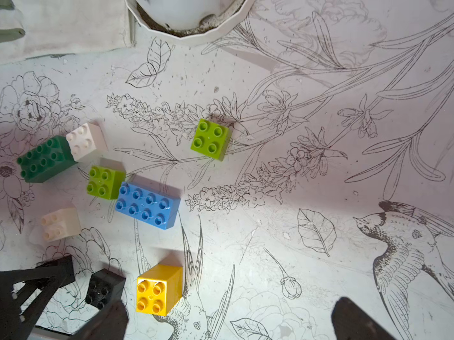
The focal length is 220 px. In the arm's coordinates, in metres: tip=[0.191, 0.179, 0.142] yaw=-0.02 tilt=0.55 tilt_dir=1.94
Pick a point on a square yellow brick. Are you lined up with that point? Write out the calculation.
Square yellow brick: at (160, 282)
Going straight down, the gripper lands at: (259, 245)
Offset right in the picture ~ -0.090 m
Offset up in the picture ~ -0.030 m
Picture right, in the arm's axes = (cos(yaw), sin(yaw)) = (cos(-0.02), sin(-0.02)) = (1.000, -0.020)
Picture up, in the arm's axes = (-sin(yaw), cos(yaw)) = (0.020, 1.000)
Move = offset right * picture right + offset up * picture up = -0.090 * (1.000, -0.020) + (-0.030) * (0.020, 1.000) = (-0.091, -0.028) m
Target = tip + move = (0.191, 0.179) + (-0.091, -0.028) = (0.100, 0.151) m
Distance to move = sqrt((-0.091)**2 + (-0.028)**2) = 0.095 m
Lined up (within 0.02 m)? 0.095 >= 0.02, so no
